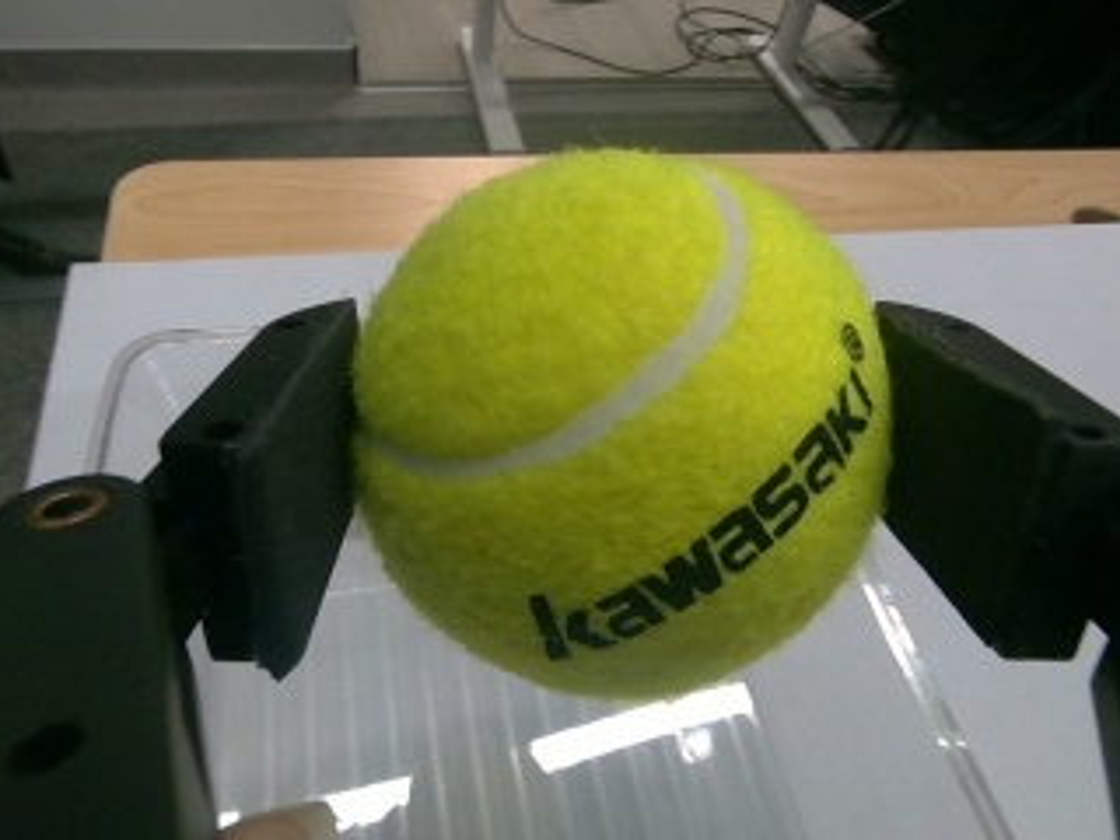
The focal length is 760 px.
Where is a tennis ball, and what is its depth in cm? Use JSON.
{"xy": [621, 376], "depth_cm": 8.0}
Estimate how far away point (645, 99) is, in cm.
182.0
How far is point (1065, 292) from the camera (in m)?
0.376
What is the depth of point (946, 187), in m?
0.467
